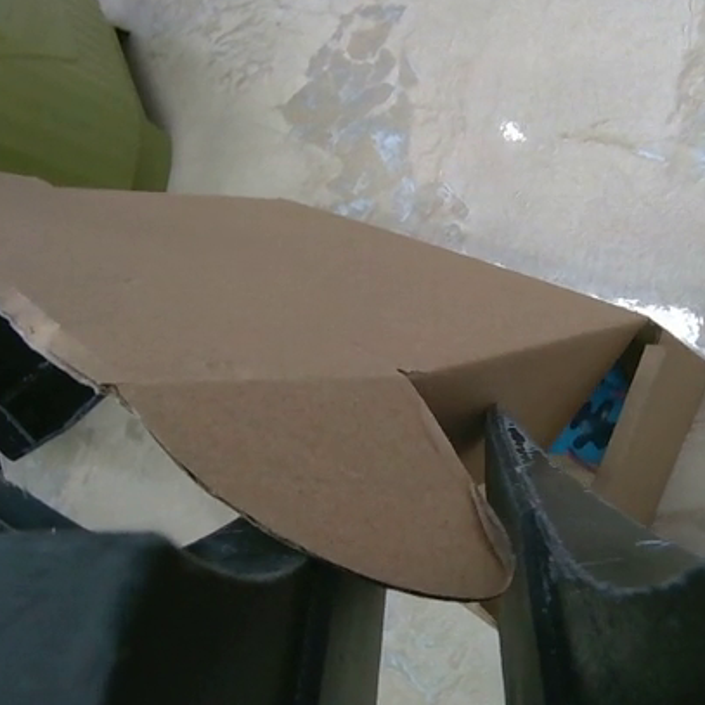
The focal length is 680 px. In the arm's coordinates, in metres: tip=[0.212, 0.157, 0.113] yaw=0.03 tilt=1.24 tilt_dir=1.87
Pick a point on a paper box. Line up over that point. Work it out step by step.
Paper box: at (368, 383)
Where the gripper would land: (438, 423)
Error right in the picture: about 0.020 m (measured parallel to the ground, though from here the point appears left of the landing spot)
Error up in the picture: about -0.001 m
Picture right, in the arm's axes = (cos(yaw), sin(yaw)) = (cos(0.03), sin(0.03)) = (1.000, 0.030)
Picture up, in the arm's axes = (-sin(yaw), cos(yaw)) = (-0.030, 1.000)
Move = error right * picture right + error up * picture up = 0.020 * (1.000, 0.030) + (-0.001) * (-0.030, 1.000) = (0.020, 0.000) m
Goal = tip + move = (0.212, 0.157) + (0.020, 0.000) = (0.232, 0.157) m
Length of the move = sqrt(0.020^2 + 0.000^2) = 0.02000 m
Lined up before the move (within 0.02 m)? 0.02000 >= 0.02, so no
